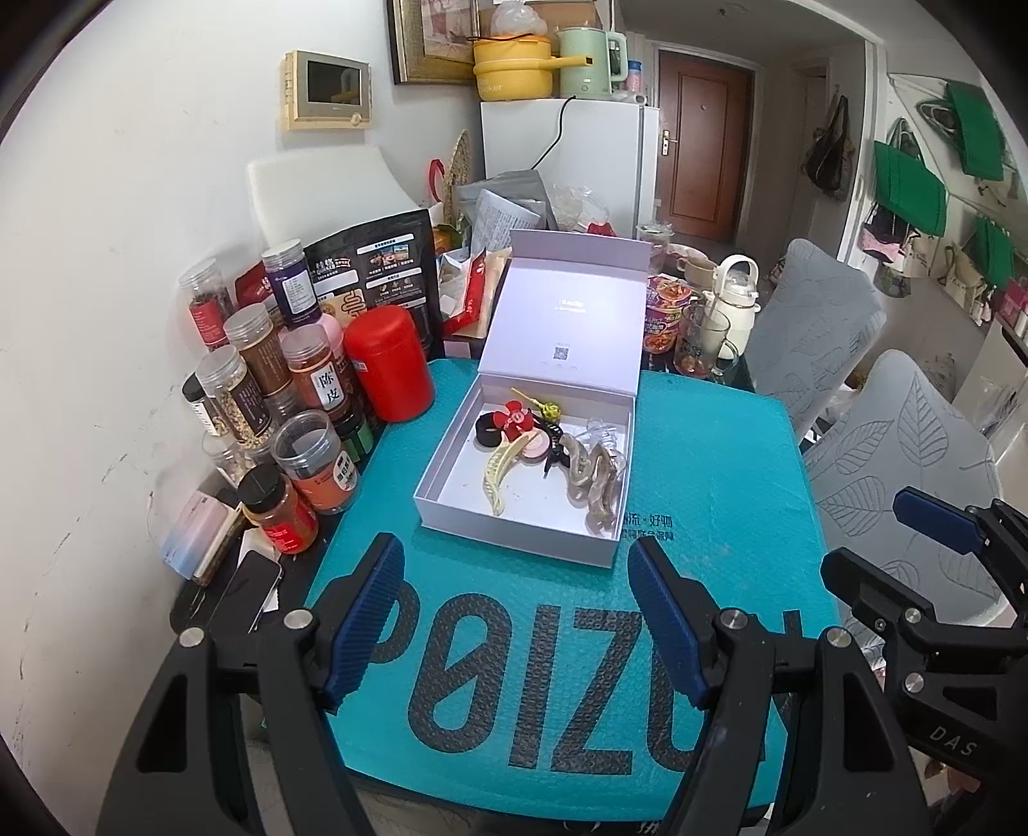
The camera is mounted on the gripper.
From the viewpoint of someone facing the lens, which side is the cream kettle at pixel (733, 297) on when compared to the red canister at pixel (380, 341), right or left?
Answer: left
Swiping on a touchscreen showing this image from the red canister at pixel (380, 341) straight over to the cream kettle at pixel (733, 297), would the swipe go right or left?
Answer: right
